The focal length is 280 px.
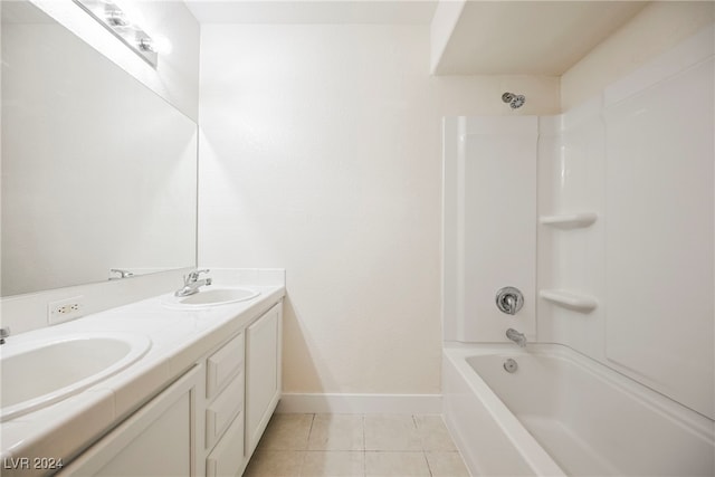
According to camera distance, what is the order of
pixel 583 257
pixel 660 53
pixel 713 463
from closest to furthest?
pixel 713 463
pixel 660 53
pixel 583 257

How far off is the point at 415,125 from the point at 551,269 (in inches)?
47.9

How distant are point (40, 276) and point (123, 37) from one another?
41.7 inches

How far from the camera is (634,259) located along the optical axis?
1220 millimetres

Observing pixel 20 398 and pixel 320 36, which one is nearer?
pixel 20 398

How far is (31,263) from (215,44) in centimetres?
160

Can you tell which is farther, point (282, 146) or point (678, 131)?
point (282, 146)

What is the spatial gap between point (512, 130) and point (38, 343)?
87.7 inches

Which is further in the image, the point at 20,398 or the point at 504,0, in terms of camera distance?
the point at 504,0

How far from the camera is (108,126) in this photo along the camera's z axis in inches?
45.8

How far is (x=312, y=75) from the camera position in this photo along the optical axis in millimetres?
1755

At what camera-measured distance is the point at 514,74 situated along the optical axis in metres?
1.75

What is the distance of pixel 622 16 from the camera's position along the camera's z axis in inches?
50.1

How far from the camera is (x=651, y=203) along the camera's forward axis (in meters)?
1.15

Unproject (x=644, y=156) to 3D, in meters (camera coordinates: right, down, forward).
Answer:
(1.23, -0.35, 1.18)

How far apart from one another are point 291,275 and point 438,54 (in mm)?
1585

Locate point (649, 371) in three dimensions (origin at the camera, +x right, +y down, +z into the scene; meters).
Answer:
(1.23, 0.56, 1.16)

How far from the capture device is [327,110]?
5.74ft

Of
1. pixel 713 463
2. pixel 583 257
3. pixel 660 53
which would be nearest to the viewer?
pixel 713 463

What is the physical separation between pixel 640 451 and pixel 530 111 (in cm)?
181

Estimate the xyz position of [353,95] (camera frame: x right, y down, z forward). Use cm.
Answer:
(-2, -91, 175)

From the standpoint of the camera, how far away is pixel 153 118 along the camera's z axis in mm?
1415

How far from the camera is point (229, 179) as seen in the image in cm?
175
